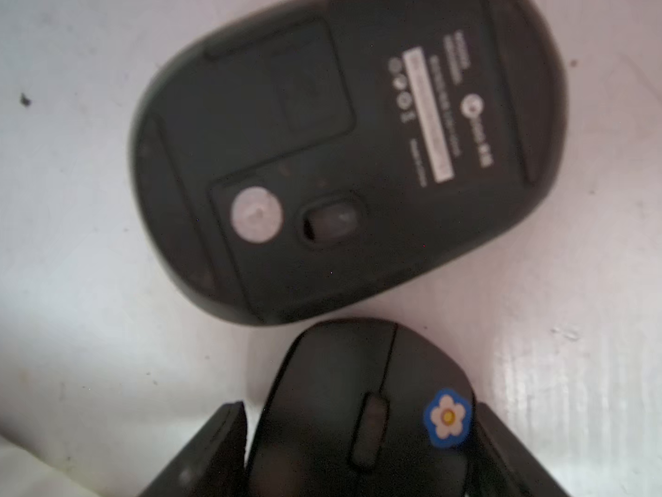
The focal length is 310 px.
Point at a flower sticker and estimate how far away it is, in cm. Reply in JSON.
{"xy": [447, 412], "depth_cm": 8.2}
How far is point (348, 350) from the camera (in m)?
0.087
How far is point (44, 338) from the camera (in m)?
0.114
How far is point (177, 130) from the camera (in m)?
0.063
